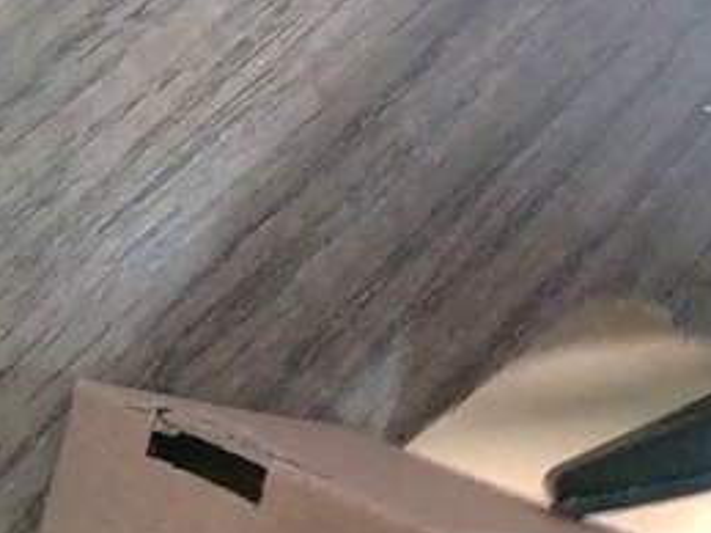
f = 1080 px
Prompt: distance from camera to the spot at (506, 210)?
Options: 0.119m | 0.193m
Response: 0.193m

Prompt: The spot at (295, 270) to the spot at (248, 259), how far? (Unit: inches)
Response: 0.3in

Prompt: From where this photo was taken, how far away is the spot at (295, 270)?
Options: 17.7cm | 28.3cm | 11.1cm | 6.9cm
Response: 17.7cm

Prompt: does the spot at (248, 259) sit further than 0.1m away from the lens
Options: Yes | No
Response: Yes

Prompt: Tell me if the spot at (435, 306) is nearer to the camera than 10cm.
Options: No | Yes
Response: No

